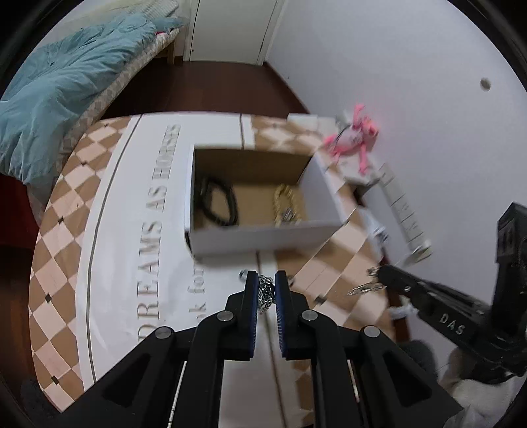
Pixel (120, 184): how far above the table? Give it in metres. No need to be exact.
approximately 0.00m
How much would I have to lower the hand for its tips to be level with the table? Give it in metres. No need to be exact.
approximately 0.11m
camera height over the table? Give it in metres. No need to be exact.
approximately 0.24m
